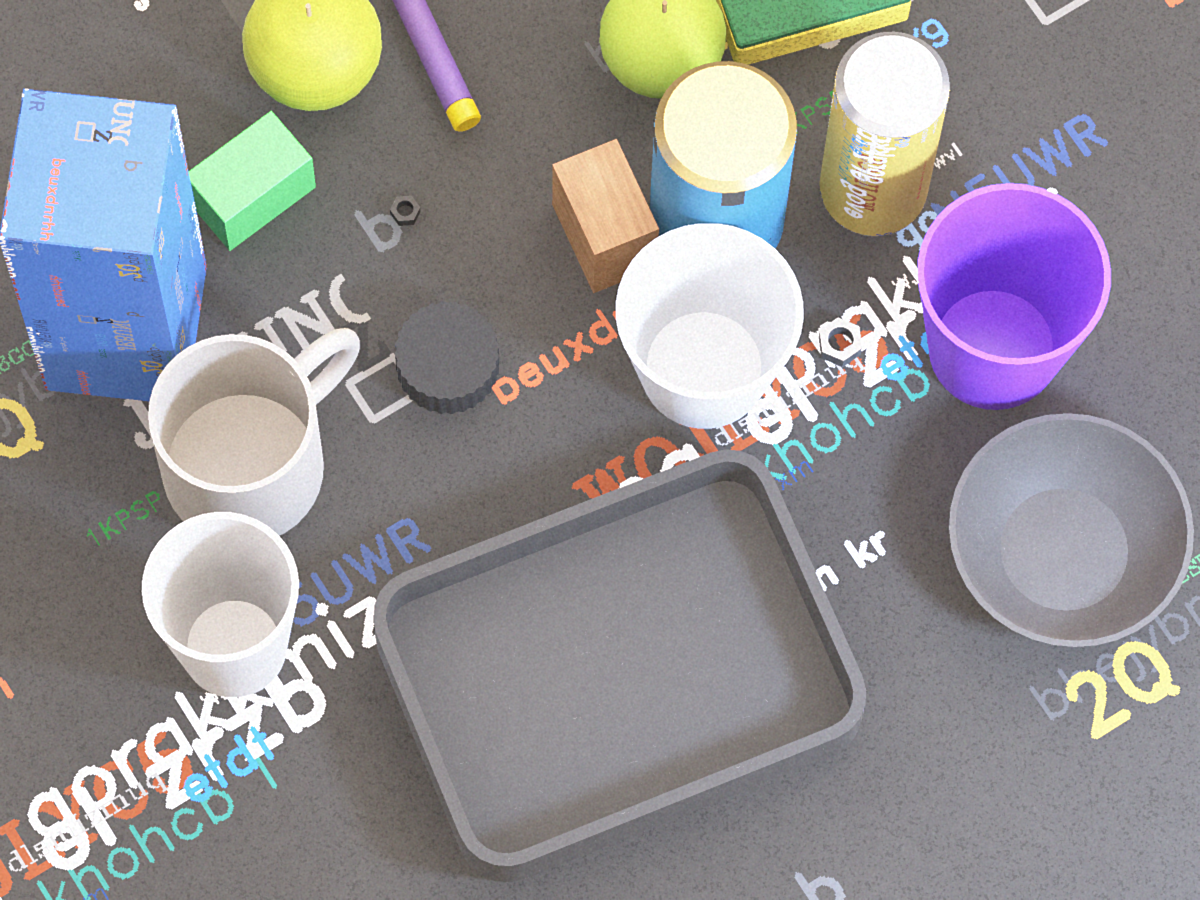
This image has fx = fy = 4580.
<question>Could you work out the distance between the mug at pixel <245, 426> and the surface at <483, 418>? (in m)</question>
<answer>0.1 metres</answer>
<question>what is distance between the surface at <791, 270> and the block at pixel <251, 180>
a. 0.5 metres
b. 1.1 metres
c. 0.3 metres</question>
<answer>c</answer>
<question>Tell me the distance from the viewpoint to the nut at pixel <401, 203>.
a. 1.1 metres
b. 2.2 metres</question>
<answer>b</answer>
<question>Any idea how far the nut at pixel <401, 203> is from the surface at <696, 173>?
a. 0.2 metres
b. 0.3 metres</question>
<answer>a</answer>
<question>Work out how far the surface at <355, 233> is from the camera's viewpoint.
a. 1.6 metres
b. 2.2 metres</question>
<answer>b</answer>
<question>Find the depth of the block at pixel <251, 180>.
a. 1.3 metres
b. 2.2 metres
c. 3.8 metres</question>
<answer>b</answer>
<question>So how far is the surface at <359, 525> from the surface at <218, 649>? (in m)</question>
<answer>0.1 metres</answer>
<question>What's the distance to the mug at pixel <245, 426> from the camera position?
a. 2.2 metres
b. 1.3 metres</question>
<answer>a</answer>
